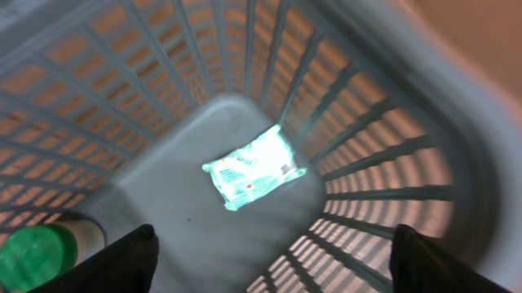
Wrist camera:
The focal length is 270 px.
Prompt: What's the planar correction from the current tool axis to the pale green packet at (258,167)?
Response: 0.5 centimeters left, then 11.5 centimeters down

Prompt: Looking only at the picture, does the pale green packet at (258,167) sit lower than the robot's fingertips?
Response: no

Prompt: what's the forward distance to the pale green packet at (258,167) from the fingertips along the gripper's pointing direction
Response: 24.8 centimeters

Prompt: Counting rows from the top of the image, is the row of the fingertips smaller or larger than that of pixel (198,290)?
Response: smaller

